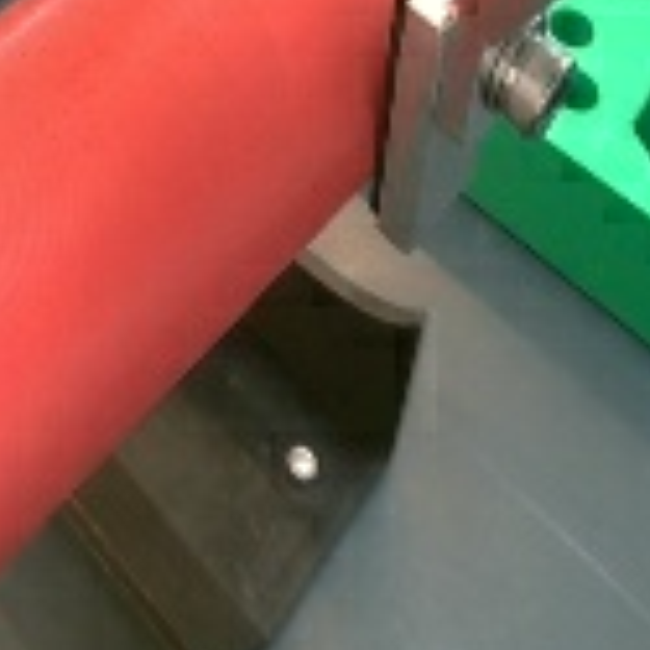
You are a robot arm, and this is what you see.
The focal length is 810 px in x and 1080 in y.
From the lens, point column 262, row 111 is about 4.8 inches away.
From the look of it, point column 314, row 70 is 5.0 inches from the camera.
The distance between the lens and point column 637, row 330 is 14.3 inches.
In the real scene, point column 637, row 330 and point column 80, row 231 are separated by 12.0 inches, point to point.
From the look of it, point column 75, row 595 is 11.5 inches from the camera.
